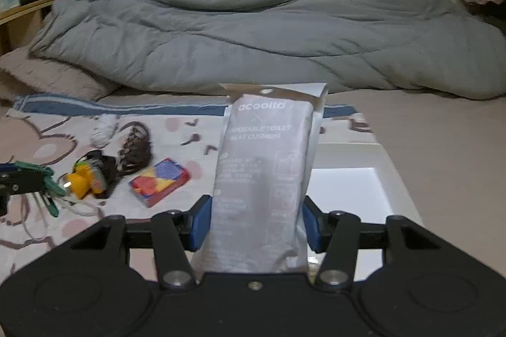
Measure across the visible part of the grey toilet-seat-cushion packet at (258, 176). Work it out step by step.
True size ≈ 4.8 cm
Edge pixels: (216, 171), (308, 183)
Apparent size = √((308 − 216)² + (183 − 171)²) = 93 px
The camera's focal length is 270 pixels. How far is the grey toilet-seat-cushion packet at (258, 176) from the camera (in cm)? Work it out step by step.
Depth = focal length × true size / apparent size = 270 × 4.8 / 93 = 13.9 cm
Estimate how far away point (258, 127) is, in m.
0.14
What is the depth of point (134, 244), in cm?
8.2
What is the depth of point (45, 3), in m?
0.76
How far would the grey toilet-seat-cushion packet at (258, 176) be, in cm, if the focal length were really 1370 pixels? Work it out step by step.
Depth = focal length × true size / apparent size = 1370 × 4.8 / 93 = 70.7 cm
